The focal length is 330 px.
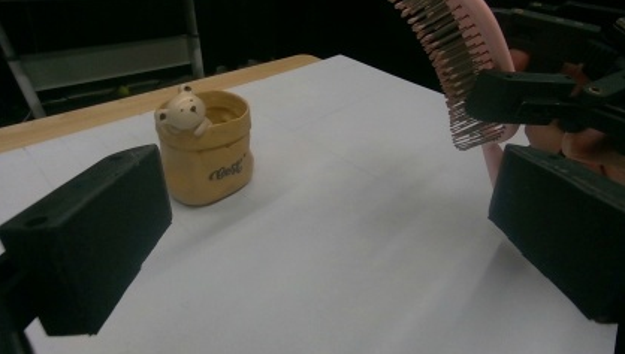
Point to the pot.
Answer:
[205,150]

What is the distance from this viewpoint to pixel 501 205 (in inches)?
3.27

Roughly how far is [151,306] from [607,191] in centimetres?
23.8

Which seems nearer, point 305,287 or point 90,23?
point 305,287

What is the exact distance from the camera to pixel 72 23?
1344 millimetres

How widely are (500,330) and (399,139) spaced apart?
0.25m

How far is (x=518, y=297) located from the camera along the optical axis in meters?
0.24

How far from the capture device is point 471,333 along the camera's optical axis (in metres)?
0.22

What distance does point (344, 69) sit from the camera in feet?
1.95

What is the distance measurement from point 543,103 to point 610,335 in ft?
0.65

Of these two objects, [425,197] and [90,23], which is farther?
[90,23]

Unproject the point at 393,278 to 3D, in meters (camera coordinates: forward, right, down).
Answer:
(0.249, 0.063, 0.078)

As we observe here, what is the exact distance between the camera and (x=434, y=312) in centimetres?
22.8

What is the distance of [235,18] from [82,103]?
1.09m

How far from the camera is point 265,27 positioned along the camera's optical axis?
242.8cm

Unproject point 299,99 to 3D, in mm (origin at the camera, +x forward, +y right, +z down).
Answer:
(484, -19, -116)

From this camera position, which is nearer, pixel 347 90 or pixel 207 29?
pixel 347 90

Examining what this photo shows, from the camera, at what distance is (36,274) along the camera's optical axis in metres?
0.05
